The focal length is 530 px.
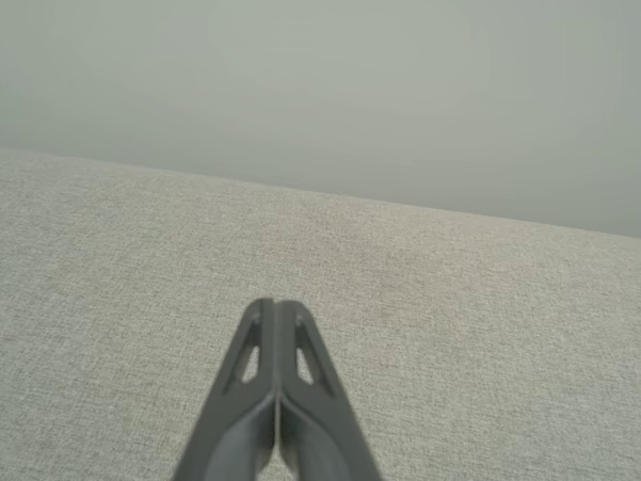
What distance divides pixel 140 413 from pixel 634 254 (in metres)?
0.402

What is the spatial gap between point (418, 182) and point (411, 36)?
169 mm

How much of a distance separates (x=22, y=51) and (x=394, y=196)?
503mm

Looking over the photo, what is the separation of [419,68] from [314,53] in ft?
0.375

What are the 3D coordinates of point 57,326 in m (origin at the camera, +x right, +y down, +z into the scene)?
(-0.145, 0.048, 0.273)

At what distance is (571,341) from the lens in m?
0.332

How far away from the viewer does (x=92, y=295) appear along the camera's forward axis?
297 mm

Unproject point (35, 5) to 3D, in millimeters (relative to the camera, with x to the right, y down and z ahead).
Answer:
(-339, -281, 596)

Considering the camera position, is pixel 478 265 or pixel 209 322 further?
pixel 478 265

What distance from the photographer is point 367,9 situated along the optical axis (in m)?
0.555

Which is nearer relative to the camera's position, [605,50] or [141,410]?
[141,410]

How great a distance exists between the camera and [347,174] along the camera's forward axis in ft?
2.174

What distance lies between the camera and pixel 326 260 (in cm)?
36.5

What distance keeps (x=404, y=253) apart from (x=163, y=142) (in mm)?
414

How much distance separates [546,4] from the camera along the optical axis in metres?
0.533

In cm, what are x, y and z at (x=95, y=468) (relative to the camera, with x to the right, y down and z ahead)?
(-9.8, 9.9, 21.4)

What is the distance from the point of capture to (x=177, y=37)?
1.958 ft

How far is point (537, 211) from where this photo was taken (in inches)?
25.84

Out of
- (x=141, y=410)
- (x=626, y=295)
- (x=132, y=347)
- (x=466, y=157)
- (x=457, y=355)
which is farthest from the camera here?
(x=466, y=157)

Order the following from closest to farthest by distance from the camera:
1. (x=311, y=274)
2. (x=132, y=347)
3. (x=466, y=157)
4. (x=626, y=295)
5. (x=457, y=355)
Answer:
1. (x=132, y=347)
2. (x=457, y=355)
3. (x=311, y=274)
4. (x=626, y=295)
5. (x=466, y=157)

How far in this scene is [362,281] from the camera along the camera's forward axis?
351mm

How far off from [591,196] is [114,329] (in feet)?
1.843
